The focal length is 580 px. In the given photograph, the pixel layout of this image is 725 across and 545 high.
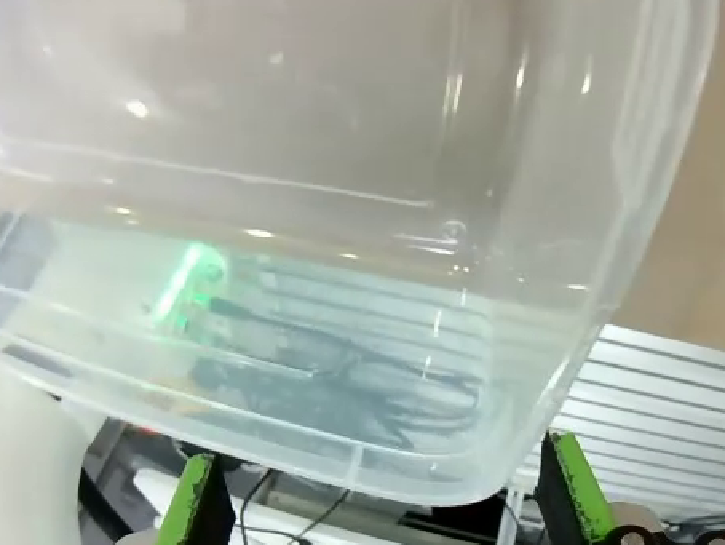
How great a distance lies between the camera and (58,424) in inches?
14.18

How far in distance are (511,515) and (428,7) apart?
637mm

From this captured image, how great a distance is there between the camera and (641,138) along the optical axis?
17.5 centimetres

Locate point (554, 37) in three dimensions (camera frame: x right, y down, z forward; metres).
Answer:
(0.058, -0.073, 0.162)

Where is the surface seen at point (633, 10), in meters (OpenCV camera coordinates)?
(0.079, -0.079, 0.147)

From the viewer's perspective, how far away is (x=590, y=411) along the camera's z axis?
0.52m

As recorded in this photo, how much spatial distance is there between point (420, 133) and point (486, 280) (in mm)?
74

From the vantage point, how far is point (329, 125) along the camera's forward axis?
212 millimetres

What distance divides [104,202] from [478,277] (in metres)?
0.19

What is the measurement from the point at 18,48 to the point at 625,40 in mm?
245

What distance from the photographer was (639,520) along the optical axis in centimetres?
10.1

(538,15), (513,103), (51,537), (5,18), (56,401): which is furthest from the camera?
(56,401)

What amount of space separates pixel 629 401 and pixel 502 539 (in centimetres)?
25.9

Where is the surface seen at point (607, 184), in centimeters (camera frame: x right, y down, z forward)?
(8.6, -3.2, 19.2)

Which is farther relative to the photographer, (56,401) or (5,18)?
(56,401)

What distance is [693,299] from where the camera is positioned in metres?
0.21

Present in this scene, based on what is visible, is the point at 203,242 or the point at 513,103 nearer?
the point at 513,103

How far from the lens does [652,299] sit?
0.22 meters

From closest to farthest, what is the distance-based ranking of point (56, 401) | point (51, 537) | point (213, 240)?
point (213, 240) < point (51, 537) < point (56, 401)

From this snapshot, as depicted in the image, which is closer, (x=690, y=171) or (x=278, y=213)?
(x=690, y=171)

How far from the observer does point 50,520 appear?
0.33m

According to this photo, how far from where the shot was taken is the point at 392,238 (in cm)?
24.2

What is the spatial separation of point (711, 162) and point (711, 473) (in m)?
0.52
